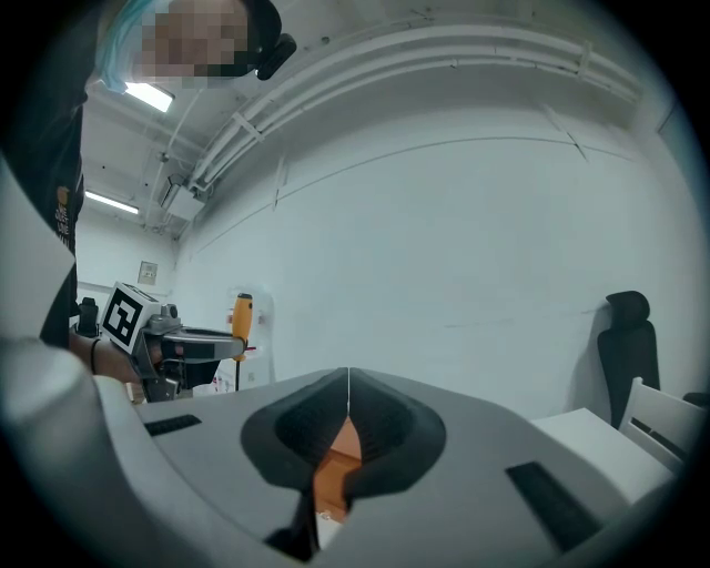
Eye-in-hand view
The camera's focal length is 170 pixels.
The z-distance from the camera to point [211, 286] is 166.5 centimetres.
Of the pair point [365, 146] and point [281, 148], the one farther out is point [281, 148].
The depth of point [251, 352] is 98.8 centimetres.
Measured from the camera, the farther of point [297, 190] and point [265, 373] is point [297, 190].
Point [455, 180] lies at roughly 74.8 centimetres from the camera.
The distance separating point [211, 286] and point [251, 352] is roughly 129.7 centimetres.
